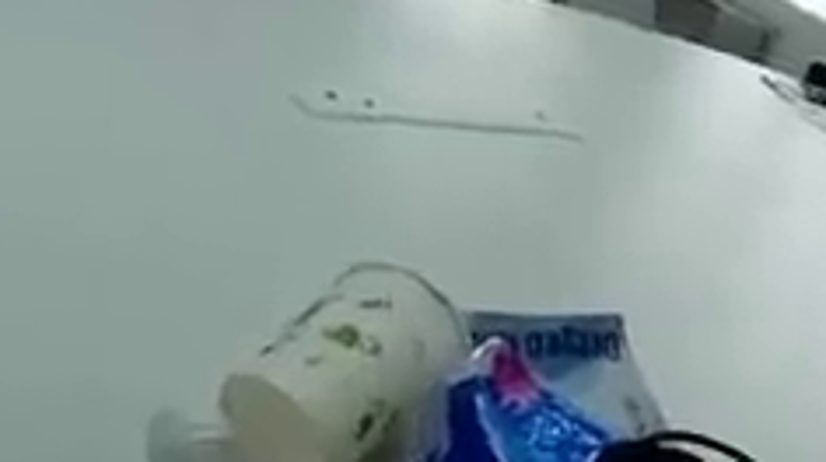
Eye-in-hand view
What length does the paper cup seen at column 369, row 348 have?
1: 6.3 centimetres 2: 9.5 centimetres
Answer: 2
will need to grip the paper cup seen at column 369, row 348, how wide is it
1: 18.4 centimetres 2: 7.8 centimetres 3: 5.1 centimetres 4: 12.0 centimetres
Answer: 3
